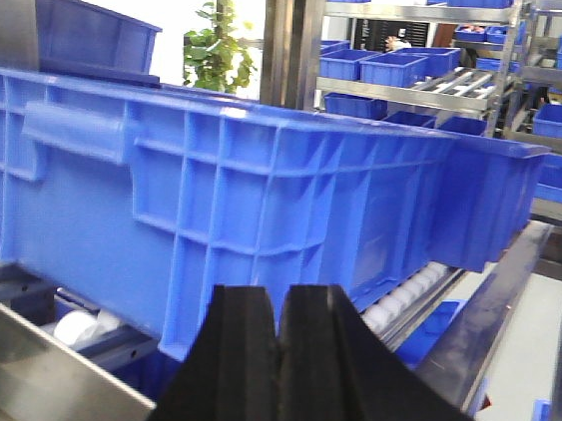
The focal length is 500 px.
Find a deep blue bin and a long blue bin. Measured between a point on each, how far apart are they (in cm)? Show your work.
Deep blue bin: pixel (394, 69), depth ≈ 266.4 cm
Long blue bin: pixel (138, 198), depth ≈ 33.3 cm
Difference in the image plane ≈ 96.7 cm
Depth difference = 266.4 − 33.3 = 233.1 cm
Total distance = √(difference in the image plane² + depth difference²) = √(96.7² + 233.1²) = 252.4 cm
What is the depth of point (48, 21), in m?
1.126
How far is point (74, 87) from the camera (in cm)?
34.7
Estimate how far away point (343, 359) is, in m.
0.088
